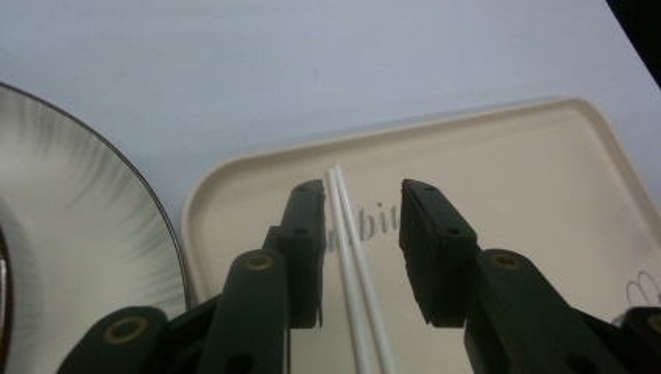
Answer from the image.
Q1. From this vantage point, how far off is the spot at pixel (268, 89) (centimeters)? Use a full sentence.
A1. The distance between the lens and the spot at pixel (268, 89) is 19.2cm.

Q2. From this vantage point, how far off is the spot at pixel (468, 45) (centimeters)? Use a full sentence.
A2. The distance between the lens and the spot at pixel (468, 45) is 28.7cm.

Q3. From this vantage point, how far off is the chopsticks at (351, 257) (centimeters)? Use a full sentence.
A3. The distance between the lens and the chopsticks at (351, 257) is 17.6cm.

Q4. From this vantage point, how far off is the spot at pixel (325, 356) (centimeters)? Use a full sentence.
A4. The distance between the lens and the spot at pixel (325, 356) is 15.4cm.

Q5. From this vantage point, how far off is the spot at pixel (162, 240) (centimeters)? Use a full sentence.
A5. The distance between the lens and the spot at pixel (162, 240) is 12.1cm.

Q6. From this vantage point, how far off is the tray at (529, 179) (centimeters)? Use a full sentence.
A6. The distance between the lens and the tray at (529, 179) is 25.8cm.

